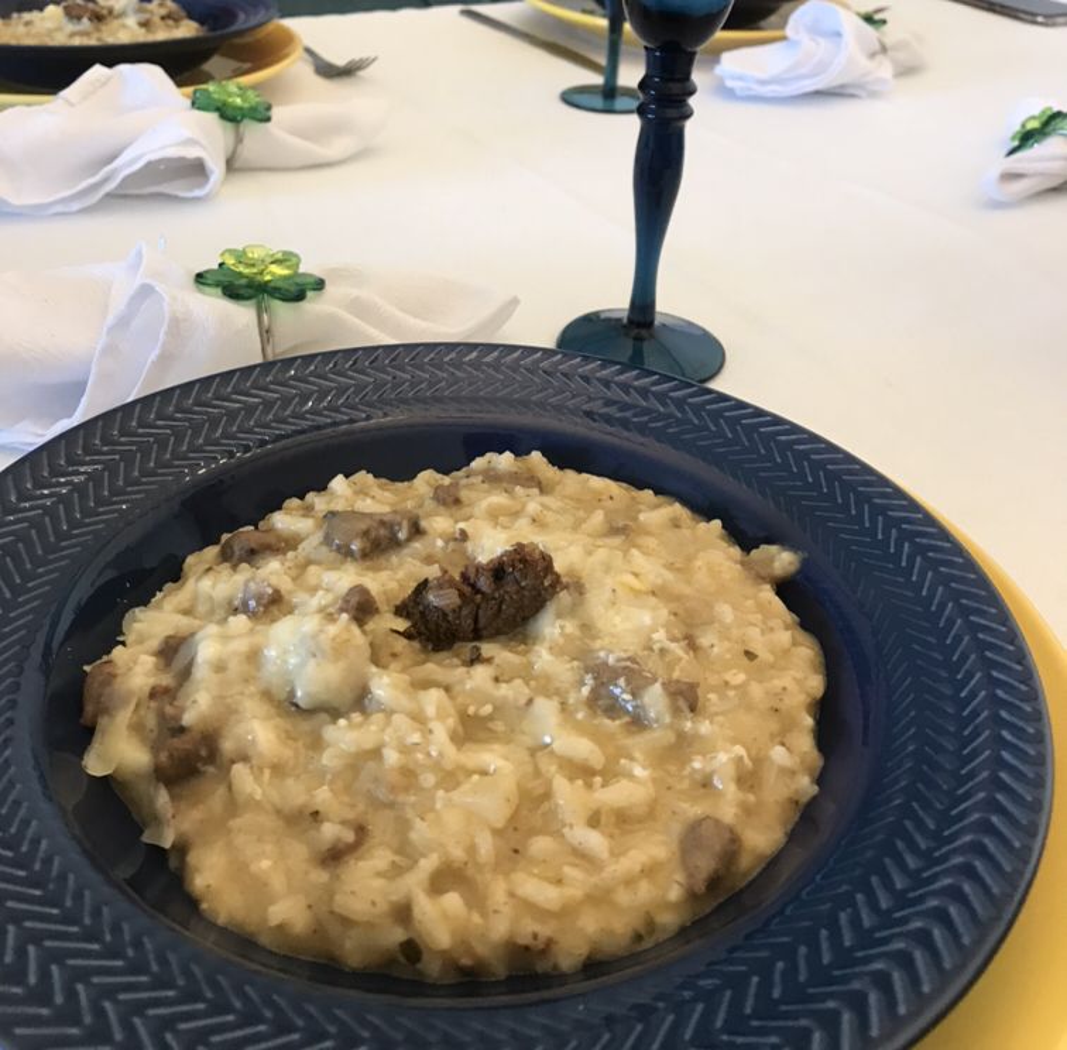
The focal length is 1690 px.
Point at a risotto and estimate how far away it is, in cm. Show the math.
Position in the image: (462, 719)
Edges: (95, 735), (817, 702)
Apparent size = sqrt((817 - 95)**2 + (735 - 702)**2) = 723 px
Real size ~ 21.0 cm
Depth = focal length * real size / apparent size = 1690 * 21.0 / 723 = 49.1 cm
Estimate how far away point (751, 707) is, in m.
0.500
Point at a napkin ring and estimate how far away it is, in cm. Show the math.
Position in the image: (260, 284)
Edges: (202, 270), (305, 298)
Apparent size = sqrt((305 - 202)**2 + (298 - 270)**2) = 107 px
Real size ~ 4.0 cm
Depth = focal length * real size / apparent size = 1690 * 4.0 / 107 = 63.2 cm
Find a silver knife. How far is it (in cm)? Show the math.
Position in the image: (535, 41)
Edges: (460, 9), (603, 69)
Apparent size = sqrt((603 - 460)**2 + (69 - 9)**2) = 155 px
Real size ~ 9.8 cm
Depth = focal length * real size / apparent size = 1690 * 9.8 / 155 = 106.9 cm
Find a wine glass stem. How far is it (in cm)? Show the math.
Position in the image: (658, 168)
Edges: (638, 335), (675, 44)
Apparent size = sqrt((675 - 638)**2 + (335 - 44)**2) = 293 px
Real size ~ 11.4 cm
Depth = focal length * real size / apparent size = 1690 * 11.4 / 293 = 65.8 cm
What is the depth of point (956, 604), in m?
0.507
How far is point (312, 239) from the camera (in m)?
0.774
